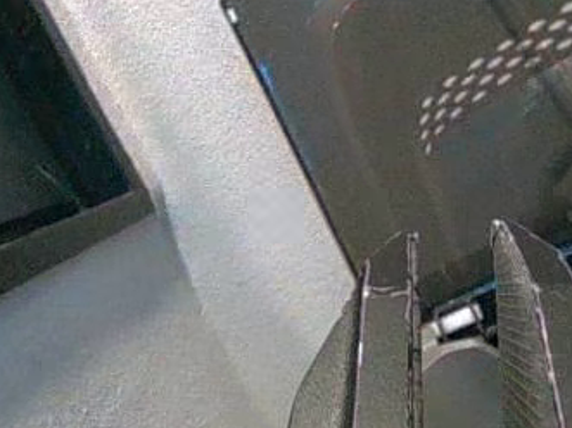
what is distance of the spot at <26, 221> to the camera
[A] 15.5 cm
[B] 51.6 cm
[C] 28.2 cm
[B]
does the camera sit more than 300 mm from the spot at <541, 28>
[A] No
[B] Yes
[B]
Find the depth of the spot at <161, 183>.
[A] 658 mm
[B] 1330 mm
[A]
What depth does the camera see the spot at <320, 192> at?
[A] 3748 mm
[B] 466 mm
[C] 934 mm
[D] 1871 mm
[B]
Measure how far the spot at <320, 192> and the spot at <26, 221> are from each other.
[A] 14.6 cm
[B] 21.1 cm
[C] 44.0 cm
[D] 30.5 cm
[B]
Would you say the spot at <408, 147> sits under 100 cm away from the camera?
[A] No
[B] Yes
[B]
